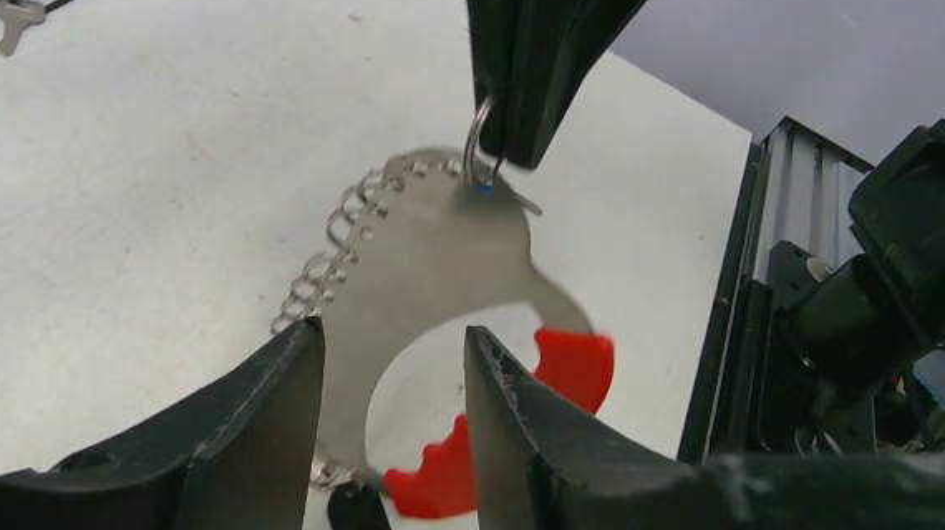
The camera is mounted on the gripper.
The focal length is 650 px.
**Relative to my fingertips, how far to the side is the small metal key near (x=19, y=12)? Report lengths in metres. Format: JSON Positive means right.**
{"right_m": -0.226}

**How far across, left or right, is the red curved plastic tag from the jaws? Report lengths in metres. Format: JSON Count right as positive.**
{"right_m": 0.045}

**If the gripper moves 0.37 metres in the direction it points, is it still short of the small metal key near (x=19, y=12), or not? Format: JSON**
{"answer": false}

